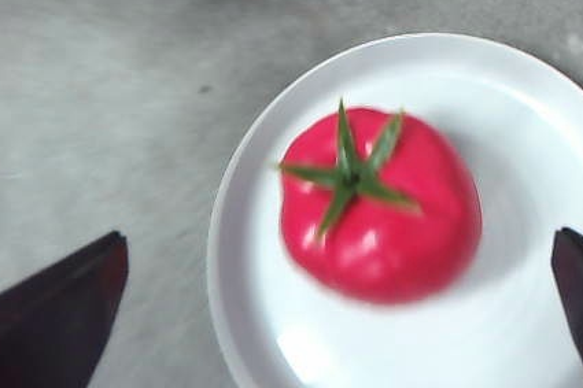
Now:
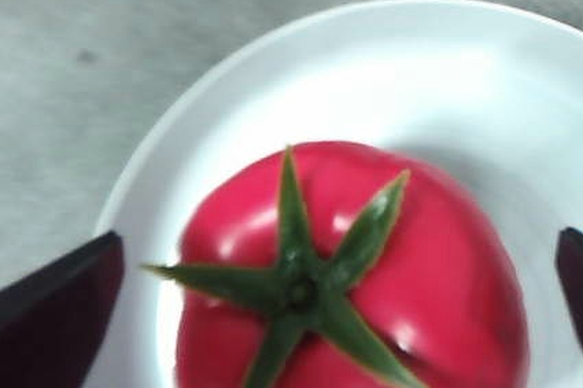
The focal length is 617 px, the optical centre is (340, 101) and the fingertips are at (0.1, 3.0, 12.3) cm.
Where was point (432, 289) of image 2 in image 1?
[422, 173]
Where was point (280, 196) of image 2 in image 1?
[338, 131]
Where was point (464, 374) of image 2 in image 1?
[439, 208]
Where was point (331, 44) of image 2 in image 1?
[361, 66]
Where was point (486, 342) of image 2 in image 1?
[449, 194]
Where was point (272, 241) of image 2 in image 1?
[334, 154]
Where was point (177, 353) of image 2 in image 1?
[282, 214]
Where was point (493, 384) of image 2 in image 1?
[455, 215]
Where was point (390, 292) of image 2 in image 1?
[399, 173]
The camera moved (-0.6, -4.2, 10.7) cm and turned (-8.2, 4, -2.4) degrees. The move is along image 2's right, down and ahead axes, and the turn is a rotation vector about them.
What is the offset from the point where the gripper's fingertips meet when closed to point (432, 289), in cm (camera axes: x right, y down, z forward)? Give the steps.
In image 1: (422, 173)
Lens distortion: small
Without the rotation = (422, 173) rotated by (8.2, -4, 2.4) degrees = (377, 87)
Parallax in y = 87 - 289 = -202 px
Pixels from centre = 87 - 101 = -14 px
Depth = (focal length × move down - pixels from centre × move ahead) / parallax = (617 × (-4.2) - (-14) × 10.7) / (-202) = (-2591.4 - (-149.8)) / (-202) = -2441.6 / (-202) = 12.1 cm
Right of the camera = (x - centre x) × depth / focal length = (432 - 340) × 12.1 / 617 = 1.8 cm
Down from the camera = (y - centre y) × depth / focal length = (289 - 101) × 12.1 / 617 = 3.7 cm
From the fingertips = (right, down, depth) - fingertips = (1.8, 3.7, 12.1) - (0.1, 3.0, 12.3) = (1.7, 0.7, -0.2) cm
Between the fingers? yes
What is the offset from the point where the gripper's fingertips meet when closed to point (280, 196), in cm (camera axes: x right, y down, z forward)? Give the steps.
In image 1: (338, 131)
Lens distortion: small
Without the rotation = (338, 131) rotated by (8.2, -4, 2.4) degrees = (295, 41)
Parallax in y = 41 - 196 = -155 px
Pixels from centre = 41 - 101 = -60 px
Depth = (focal length × move down - pixels from centre × move ahead) / parallax = (617 × (-4.2) - (-60) × 10.7) / (-155) = (-2591.4 - (-642)) / (-155) = -1949.4 / (-155) = 12.6 cm
Right of the camera = (x - centre x) × depth / focal length = (280 - 340) × 12.6 / 617 = -1.2 cm
Down from the camera = (y - centre y) × depth / focal length = (196 - 101) × 12.6 / 617 = 1.9 cm
From the fingertips = (right, down, depth) - fingertips = (-1.2, 1.9, 12.6) - (0.1, 3.0, 12.3) = (-1.3, -1.1, 0.3) cm
Between the fingers? maybe
